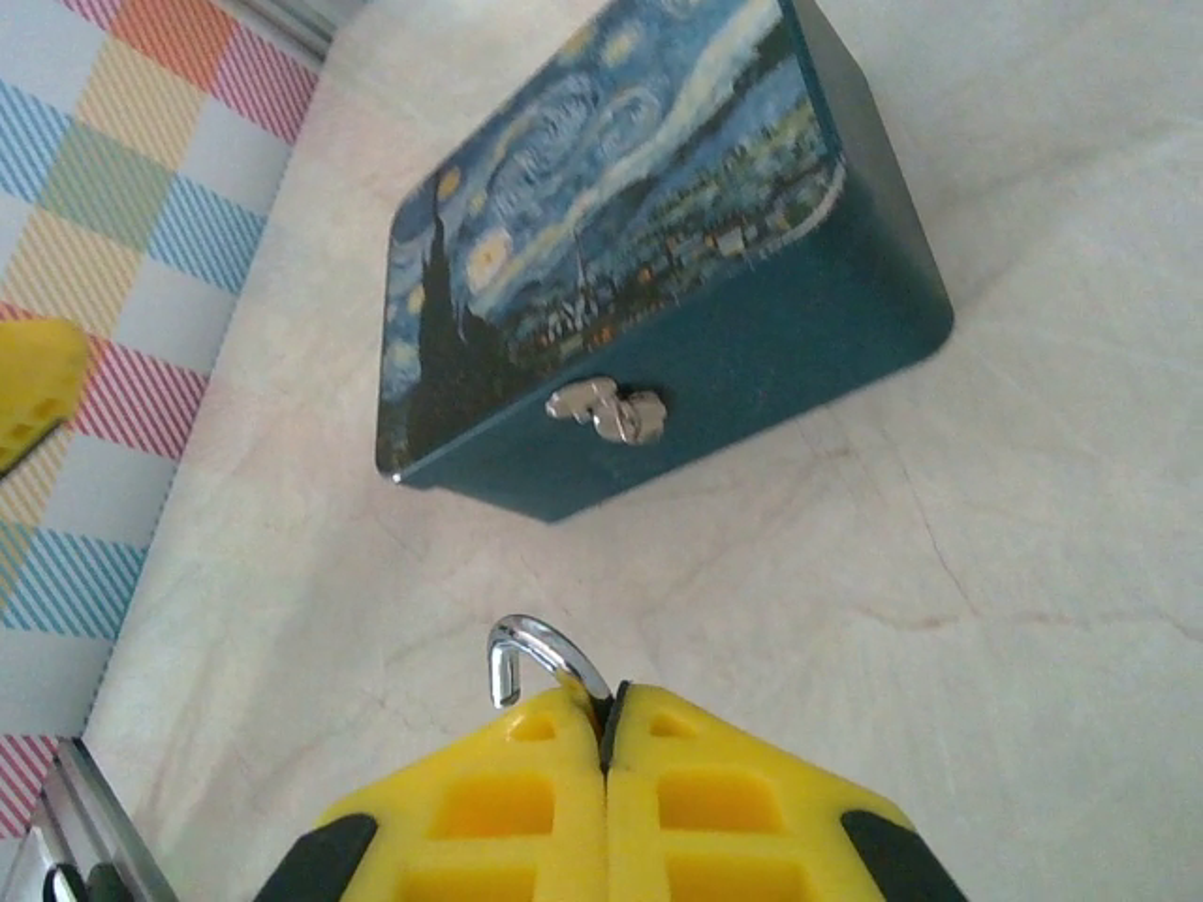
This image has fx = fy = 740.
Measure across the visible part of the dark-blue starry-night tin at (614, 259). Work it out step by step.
Physical span ~ 14.2 cm
Endpoints: (534, 75), (701, 456)
Span in the image = sqrt((701 - 534)**2 + (456 - 75)**2) = 416 px
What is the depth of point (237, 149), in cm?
74.2
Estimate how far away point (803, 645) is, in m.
0.206
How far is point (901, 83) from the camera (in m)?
0.242
